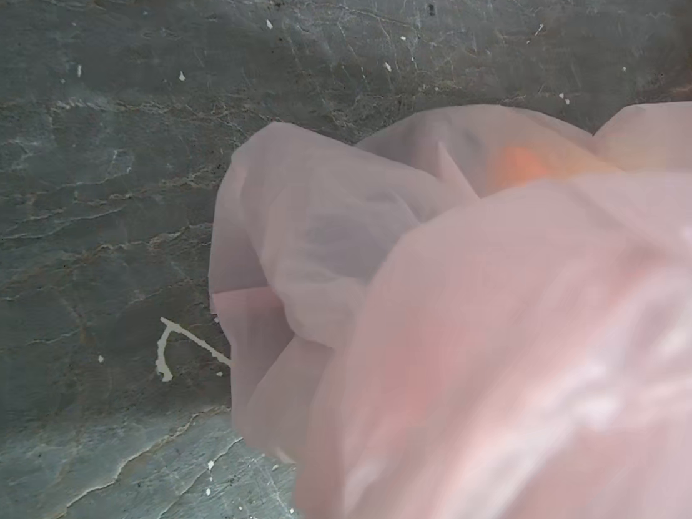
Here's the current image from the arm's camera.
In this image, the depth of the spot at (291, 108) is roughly 242 mm.
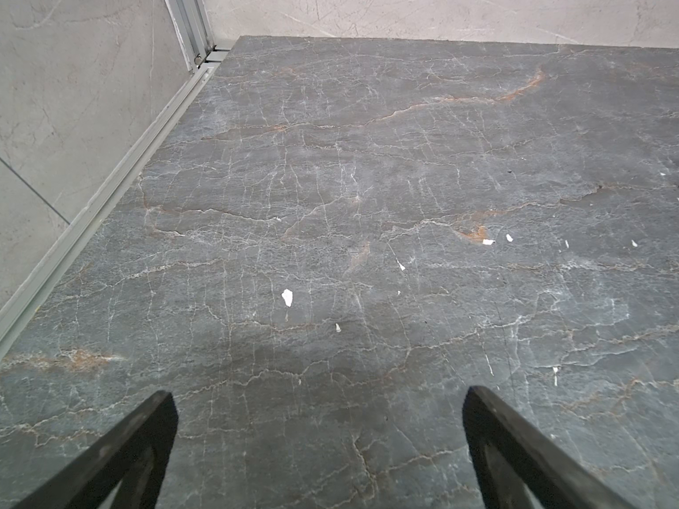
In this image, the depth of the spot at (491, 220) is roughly 204 mm.
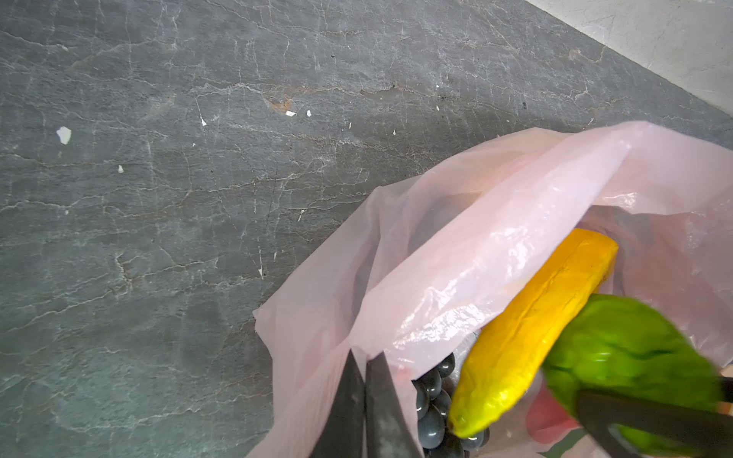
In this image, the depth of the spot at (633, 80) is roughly 388 mm.
